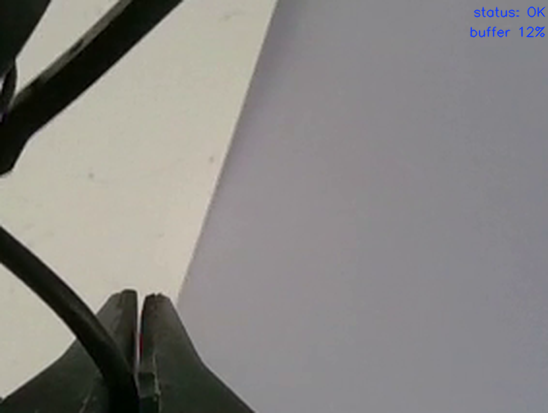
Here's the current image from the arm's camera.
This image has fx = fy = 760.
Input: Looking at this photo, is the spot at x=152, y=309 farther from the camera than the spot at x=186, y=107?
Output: no
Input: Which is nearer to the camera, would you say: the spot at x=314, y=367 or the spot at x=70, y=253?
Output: the spot at x=70, y=253
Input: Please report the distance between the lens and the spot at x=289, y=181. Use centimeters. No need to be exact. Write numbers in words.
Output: sixty-seven centimetres
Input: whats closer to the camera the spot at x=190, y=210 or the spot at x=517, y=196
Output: the spot at x=517, y=196
